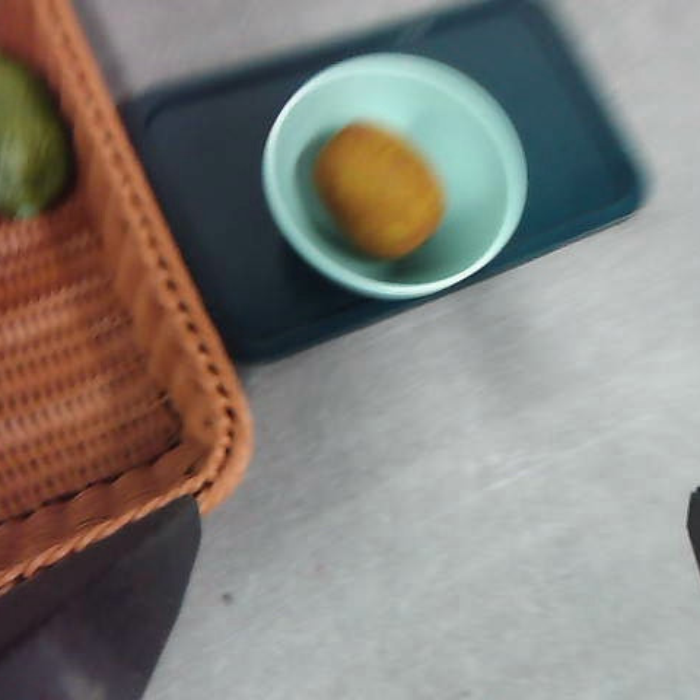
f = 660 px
- What does the arm have to do, in the gripper's frame, to bring its fingertips to the green fruit at pixel (19, 145)? Give it in cm.
= left by 18.6, then up by 5.4, then forward by 19.5
- What left-right and up-down translation of the end effector aligns it with the mint-green bowl at pixel (414, 95), leaving depth alone? Give it in cm.
= left by 1.8, then up by 7.5
- Along the gripper's pointing direction, would the mint-green bowl at pixel (414, 95) lie beyond a 20 centimeters advance? Answer yes or no.
= yes
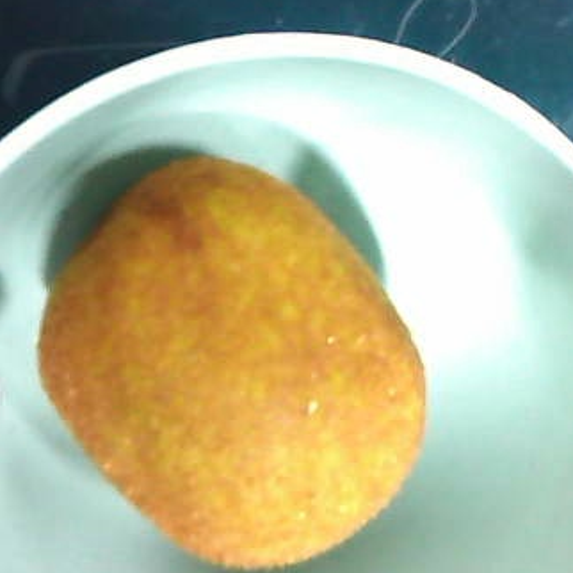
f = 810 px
- What does the arm have to do, in the gripper's frame, to bring its fingertips to the bowl at pixel (509, 257)? Give it in cm.
= right by 4.1, then up by 0.2, then forward by 3.7
